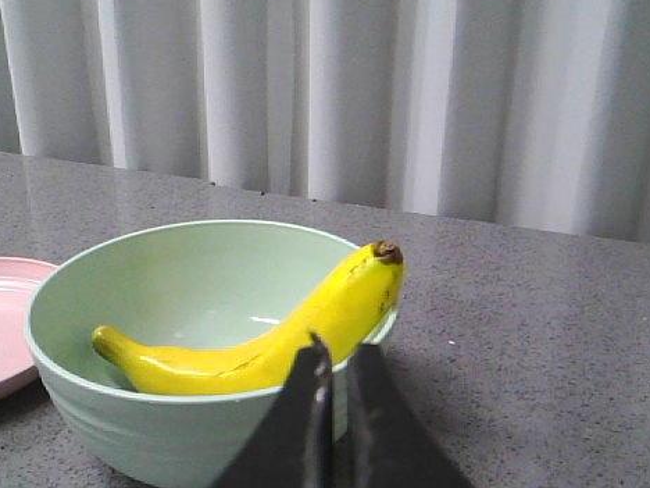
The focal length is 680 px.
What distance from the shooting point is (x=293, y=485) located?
7.6cm

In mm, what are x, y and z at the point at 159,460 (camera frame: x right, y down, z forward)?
(-74, 96, 310)

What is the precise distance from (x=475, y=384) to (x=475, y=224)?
0.289 metres

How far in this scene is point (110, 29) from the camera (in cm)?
81.2

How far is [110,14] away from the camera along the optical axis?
31.67 inches

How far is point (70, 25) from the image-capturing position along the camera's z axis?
856 millimetres

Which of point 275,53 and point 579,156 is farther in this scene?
point 275,53

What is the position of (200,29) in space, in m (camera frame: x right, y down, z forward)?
(-0.148, -0.254, 0.800)

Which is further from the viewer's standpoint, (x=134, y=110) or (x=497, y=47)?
(x=134, y=110)

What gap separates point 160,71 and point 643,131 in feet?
1.804

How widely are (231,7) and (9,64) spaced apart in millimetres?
338

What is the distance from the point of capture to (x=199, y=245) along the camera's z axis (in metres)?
0.464

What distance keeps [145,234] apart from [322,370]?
36.6 centimetres

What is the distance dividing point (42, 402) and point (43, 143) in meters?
0.574

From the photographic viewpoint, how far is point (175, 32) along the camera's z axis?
803mm

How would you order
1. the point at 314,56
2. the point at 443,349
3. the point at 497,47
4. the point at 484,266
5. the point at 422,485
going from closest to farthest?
the point at 422,485 → the point at 443,349 → the point at 484,266 → the point at 497,47 → the point at 314,56

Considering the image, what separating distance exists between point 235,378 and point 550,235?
44.6cm

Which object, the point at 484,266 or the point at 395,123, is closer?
the point at 484,266

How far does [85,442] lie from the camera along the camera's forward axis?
0.326 meters

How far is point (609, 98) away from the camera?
0.653 metres

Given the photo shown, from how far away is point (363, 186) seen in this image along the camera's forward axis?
2.611 ft

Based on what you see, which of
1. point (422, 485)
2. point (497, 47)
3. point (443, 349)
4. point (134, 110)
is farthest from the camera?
point (134, 110)

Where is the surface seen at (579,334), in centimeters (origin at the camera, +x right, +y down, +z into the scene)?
(19.6, 6.9, 52.8)
